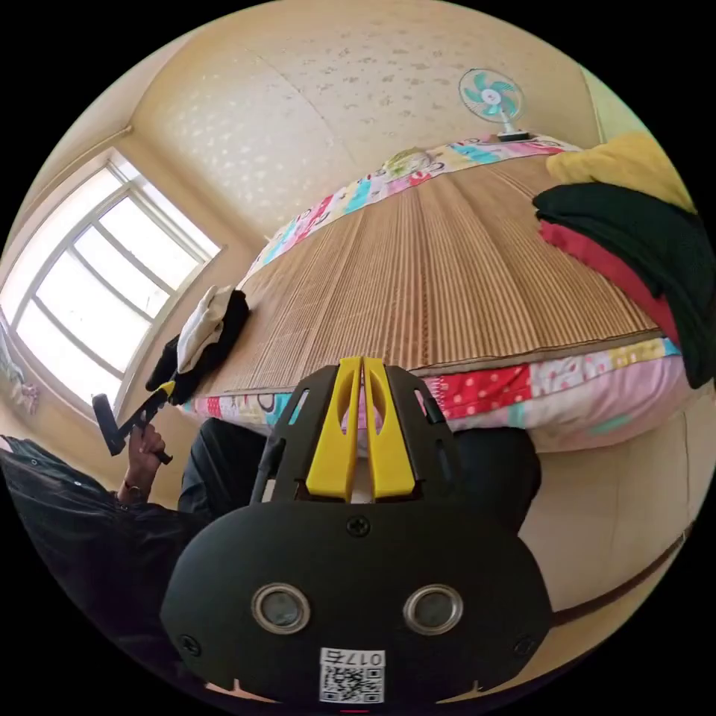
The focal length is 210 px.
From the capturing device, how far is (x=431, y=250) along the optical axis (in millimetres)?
414

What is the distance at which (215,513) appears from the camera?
15.30 inches

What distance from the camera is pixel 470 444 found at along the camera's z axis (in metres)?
0.238

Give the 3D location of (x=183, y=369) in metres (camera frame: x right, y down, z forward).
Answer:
(-0.741, 0.016, 0.701)

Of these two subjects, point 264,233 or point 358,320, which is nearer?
point 358,320

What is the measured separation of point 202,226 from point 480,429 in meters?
2.642

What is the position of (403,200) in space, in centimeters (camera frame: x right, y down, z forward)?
(17.7, -65.1, 66.2)

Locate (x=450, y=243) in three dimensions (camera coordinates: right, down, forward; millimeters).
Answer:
(206, -273, 394)

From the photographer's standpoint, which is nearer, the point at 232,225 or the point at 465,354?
the point at 465,354

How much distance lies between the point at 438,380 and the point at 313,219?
1496 millimetres

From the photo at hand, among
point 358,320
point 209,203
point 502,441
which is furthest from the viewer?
point 209,203

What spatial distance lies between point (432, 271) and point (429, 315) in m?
0.123

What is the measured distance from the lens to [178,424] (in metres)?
1.321

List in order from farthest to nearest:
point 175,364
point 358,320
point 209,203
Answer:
point 209,203 > point 175,364 > point 358,320

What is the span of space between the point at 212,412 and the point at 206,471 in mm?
237

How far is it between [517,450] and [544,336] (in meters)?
0.151

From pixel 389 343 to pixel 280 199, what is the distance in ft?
6.800

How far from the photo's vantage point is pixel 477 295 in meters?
0.295

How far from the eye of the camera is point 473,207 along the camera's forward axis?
16.65 inches

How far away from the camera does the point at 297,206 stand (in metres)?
1.579

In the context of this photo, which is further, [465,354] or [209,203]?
[209,203]

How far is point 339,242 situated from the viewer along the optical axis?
2.366ft

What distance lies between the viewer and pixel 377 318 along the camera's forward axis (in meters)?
0.389
